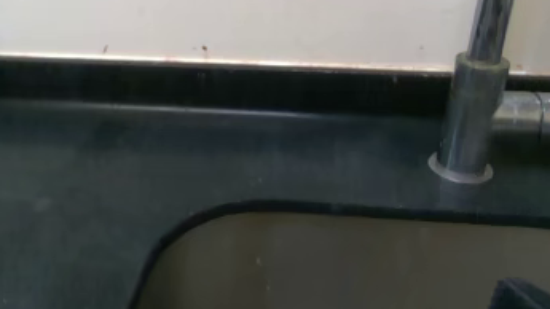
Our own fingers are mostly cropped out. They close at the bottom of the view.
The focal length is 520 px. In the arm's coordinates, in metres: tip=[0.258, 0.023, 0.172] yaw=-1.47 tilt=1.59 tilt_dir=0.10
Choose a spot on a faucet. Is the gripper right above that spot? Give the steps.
Faucet: at (488, 109)
Going straight down, the gripper lands: below the picture
Offset right in the picture ≈ 0.171 m
Offset up in the picture ≈ 0.264 m
Picture right, in the arm's axes = (cos(yaw), sin(yaw)) = (cos(-1.47), sin(-1.47)) = (0.101, -0.995)
Picture up, in the arm's axes = (-sin(yaw), cos(yaw)) = (0.995, 0.101)
Move = offset right × picture right + offset up × picture up = 0.171 × (0.101, -0.995) + 0.264 × (0.995, 0.101) = (0.280, -0.143) m
New position = tip + move = (0.258, 0.023) + (0.280, -0.143) = (0.538, -0.120) m
Distance to move = √(0.280² + (-0.143)²) = 0.314 m
Lined up (within 0.02 m)? 0.314 ≥ 0.02, so no
